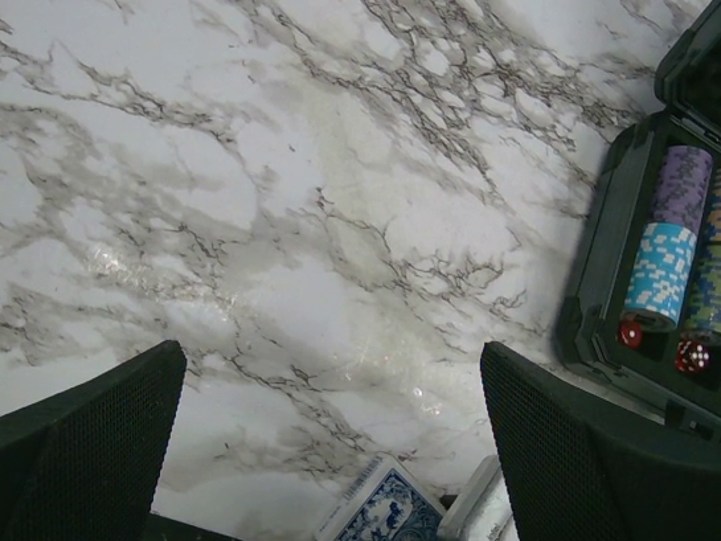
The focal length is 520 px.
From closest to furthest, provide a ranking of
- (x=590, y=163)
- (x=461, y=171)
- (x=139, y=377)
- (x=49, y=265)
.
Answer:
(x=139, y=377) → (x=49, y=265) → (x=461, y=171) → (x=590, y=163)

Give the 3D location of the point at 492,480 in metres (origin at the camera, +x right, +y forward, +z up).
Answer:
(0.045, 0.173, -0.071)

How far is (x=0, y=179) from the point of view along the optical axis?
29.2 cm

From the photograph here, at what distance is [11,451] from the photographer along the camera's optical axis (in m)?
0.074

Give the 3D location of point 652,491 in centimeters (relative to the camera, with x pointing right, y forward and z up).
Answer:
(3.7, 6.4, -2.8)

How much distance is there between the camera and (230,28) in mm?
356

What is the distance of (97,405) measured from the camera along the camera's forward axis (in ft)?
0.322

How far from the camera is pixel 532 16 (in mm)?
445

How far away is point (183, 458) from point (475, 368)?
200 mm

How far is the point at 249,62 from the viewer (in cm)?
35.5

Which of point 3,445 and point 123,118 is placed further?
point 123,118

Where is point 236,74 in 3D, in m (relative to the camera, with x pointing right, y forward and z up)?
(-0.084, 0.350, 0.131)

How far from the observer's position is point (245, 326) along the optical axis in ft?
1.046

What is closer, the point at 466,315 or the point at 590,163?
the point at 466,315

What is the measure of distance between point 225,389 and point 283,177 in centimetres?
14.1

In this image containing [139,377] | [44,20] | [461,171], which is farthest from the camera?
[461,171]

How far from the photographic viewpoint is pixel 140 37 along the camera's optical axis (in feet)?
1.097

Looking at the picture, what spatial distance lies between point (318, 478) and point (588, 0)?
463 millimetres

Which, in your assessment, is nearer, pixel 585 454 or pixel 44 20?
pixel 585 454

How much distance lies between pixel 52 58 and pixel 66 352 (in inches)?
7.04

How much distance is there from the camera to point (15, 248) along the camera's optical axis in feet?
0.942

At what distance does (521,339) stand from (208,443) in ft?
0.749

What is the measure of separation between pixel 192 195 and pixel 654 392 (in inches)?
13.07
